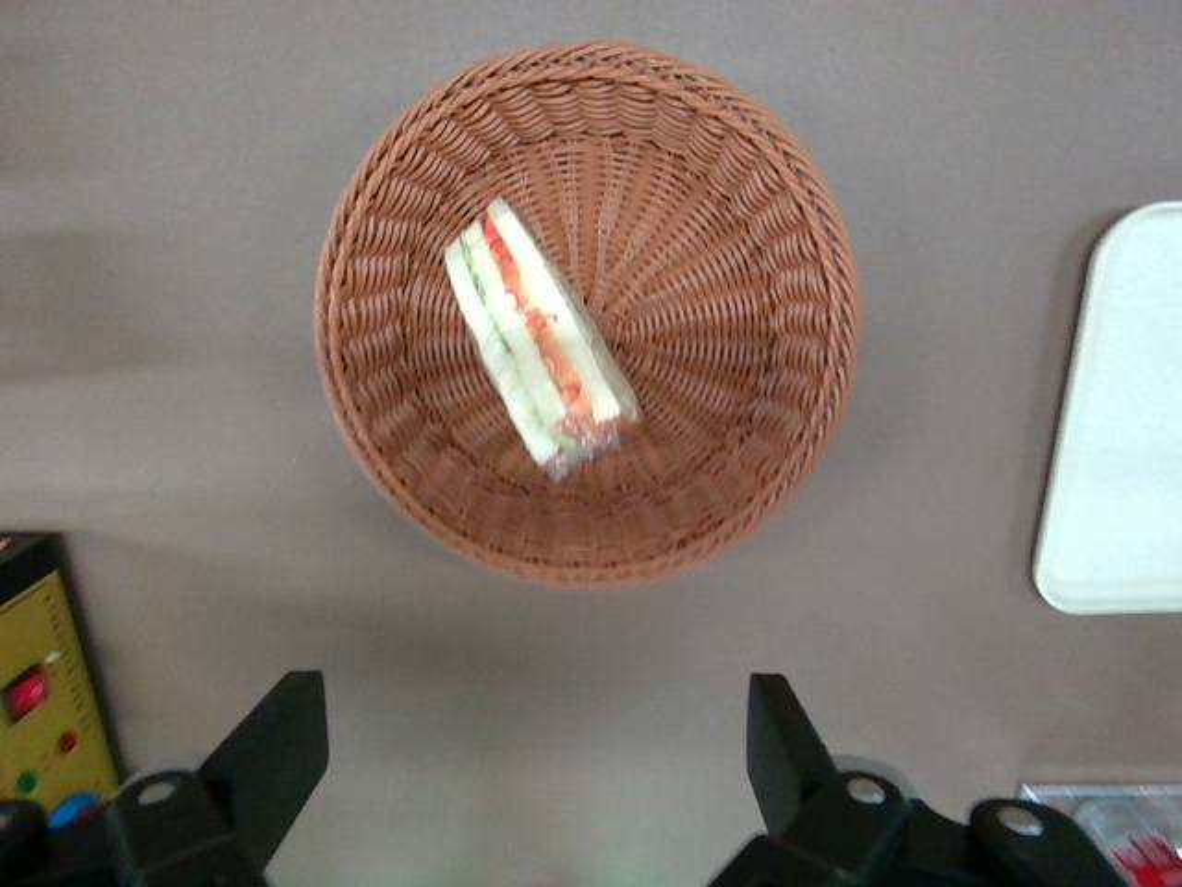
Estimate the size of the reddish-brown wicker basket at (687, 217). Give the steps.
Actual span ≈ 28.7 cm
Edge pixels: (395, 123), (777, 504)
Span in the image = √((777 - 395)² + (504 - 123)²) = 540 px
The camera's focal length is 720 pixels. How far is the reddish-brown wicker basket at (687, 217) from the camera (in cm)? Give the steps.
Distance from the camera = focal length · actual span / span in the image = 720 · 28.7 / 540 = 38.3 cm
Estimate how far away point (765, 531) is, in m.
0.482
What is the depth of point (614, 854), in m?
0.577
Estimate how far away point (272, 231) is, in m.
0.422
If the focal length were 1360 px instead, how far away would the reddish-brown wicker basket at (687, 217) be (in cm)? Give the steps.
Distance from the camera = focal length · actual span / span in the image = 1360 · 28.7 / 540 = 72.3 cm
